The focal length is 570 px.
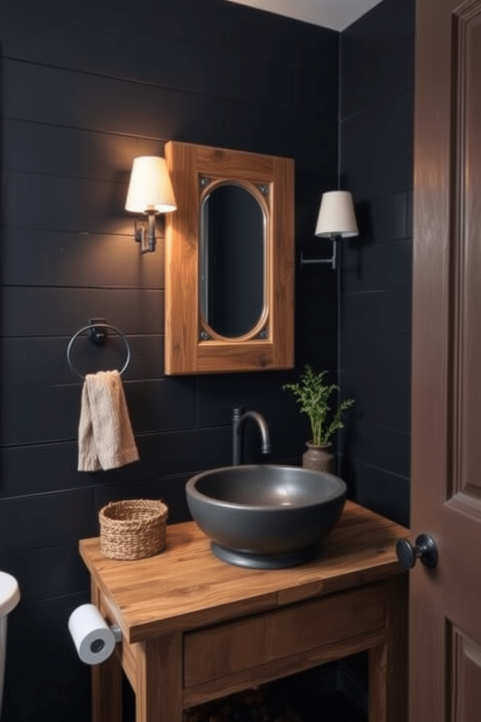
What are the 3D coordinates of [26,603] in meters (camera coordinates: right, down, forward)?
(-0.58, 0.66, 1.55)

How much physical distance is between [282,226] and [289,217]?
0.13 feet

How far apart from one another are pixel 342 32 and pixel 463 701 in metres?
1.97

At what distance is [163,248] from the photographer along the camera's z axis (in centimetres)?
170

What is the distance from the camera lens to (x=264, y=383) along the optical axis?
188 centimetres

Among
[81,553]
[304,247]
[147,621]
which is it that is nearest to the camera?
[147,621]

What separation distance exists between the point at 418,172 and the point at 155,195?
72 cm

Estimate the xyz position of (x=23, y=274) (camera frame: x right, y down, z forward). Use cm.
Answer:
(-58, -23, 152)

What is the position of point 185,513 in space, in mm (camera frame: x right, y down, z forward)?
(-168, 468, 1763)

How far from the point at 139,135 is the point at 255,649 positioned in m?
1.39

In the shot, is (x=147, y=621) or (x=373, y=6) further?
(x=373, y=6)

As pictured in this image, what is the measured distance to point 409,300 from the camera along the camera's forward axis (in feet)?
5.60

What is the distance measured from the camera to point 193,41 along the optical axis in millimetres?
1731

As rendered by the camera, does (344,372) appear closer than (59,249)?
No

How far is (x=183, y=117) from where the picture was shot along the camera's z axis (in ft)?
5.64

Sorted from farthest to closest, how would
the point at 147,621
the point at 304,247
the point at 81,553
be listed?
the point at 304,247 → the point at 81,553 → the point at 147,621

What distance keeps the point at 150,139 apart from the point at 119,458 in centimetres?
92

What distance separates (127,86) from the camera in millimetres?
1640

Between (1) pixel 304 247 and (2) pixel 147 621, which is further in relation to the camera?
(1) pixel 304 247

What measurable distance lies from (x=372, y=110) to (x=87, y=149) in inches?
36.0

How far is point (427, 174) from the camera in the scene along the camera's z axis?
1052 millimetres

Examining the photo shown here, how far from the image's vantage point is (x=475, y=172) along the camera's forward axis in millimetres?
941

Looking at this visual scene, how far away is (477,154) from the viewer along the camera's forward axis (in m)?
0.94
